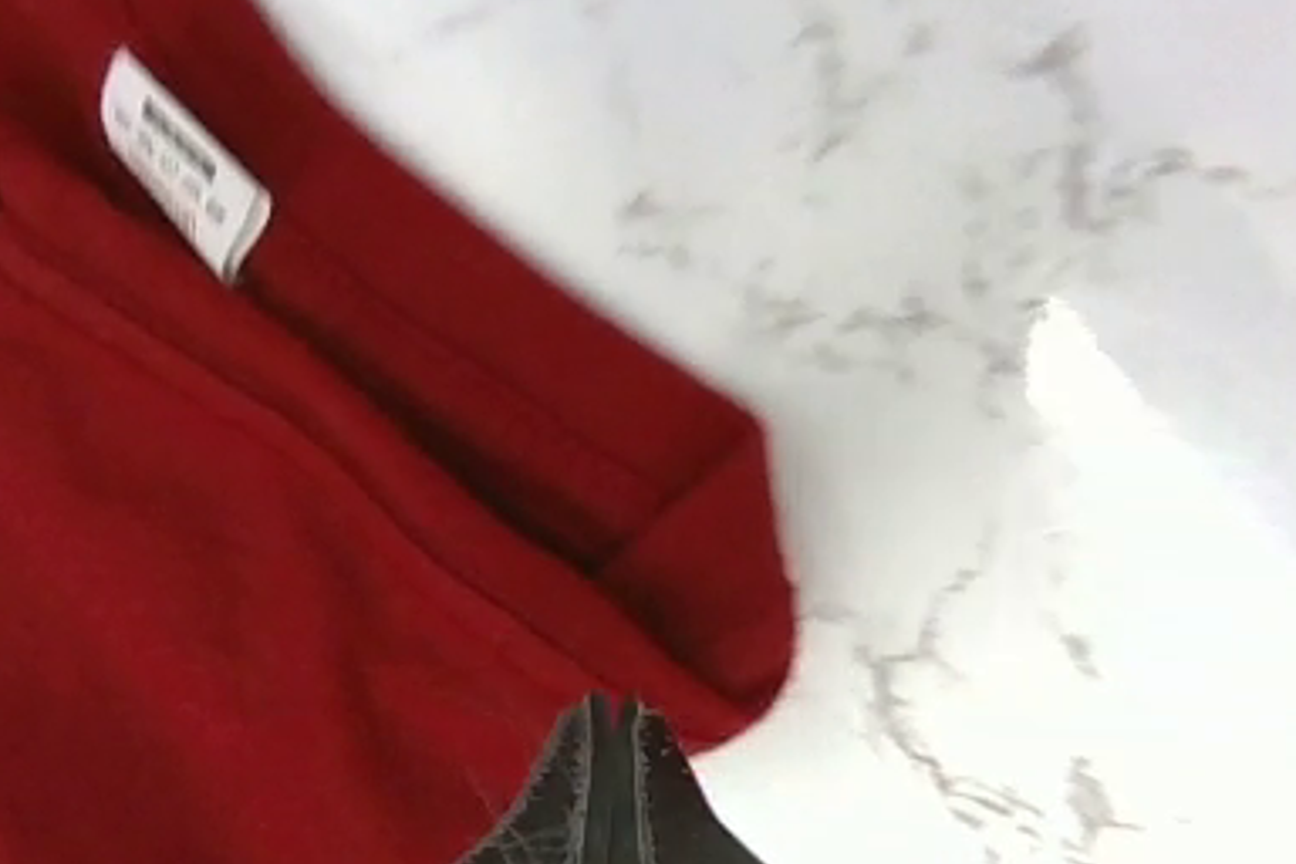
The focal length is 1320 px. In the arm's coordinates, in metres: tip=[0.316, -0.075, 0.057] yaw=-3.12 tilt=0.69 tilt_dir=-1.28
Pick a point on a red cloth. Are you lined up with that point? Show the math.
Red cloth: at (55, 605)
Going straight down, the gripper lands at: (668, 661)
Gap right in the image ~ -0.097 m
Gap up in the image ~ 0.003 m
Image right, in the arm's axes = (cos(yaw), sin(yaw)) = (cos(-3.12), sin(-3.12)) = (-1.000, -0.022)
Image up, in the arm's axes = (-sin(yaw), cos(yaw)) = (0.022, -1.000)
Move = gap right * image right + gap up * image up = -0.097 * (-1.000, -0.022) + 0.003 * (0.022, -1.000) = (0.097, -0.001) m
Target = tip + move = (0.316, -0.075) + (0.097, -0.001) = (0.413, -0.076) m
Distance to move = sqrt(0.097**2 + (-0.001)**2) = 0.097 m
Lined up (within 0.02 m)? 0.097 >= 0.02, so no
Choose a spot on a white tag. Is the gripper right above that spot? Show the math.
White tag: at (200, 183)
Going straight down, the gripper lands at: (668, 661)
Gap right in the image ~ -0.065 m
Gap up in the image ~ 0.064 m
Image right, in the arm's axes = (cos(yaw), sin(yaw)) = (cos(-3.12), sin(-3.12)) = (-1.000, -0.022)
Image up, in the arm's axes = (-sin(yaw), cos(yaw)) = (0.022, -1.000)
Move = gap right * image right + gap up * image up = -0.065 * (-1.000, -0.022) + 0.064 * (0.022, -1.000) = (0.066, -0.063) m
Target = tip + move = (0.316, -0.075) + (0.066, -0.063) = (0.382, -0.138) m
Distance to move = sqrt(0.066**2 + (-0.063)**2) = 0.091 m
Lined up (within 0.02 m)? 0.091 >= 0.02, so no
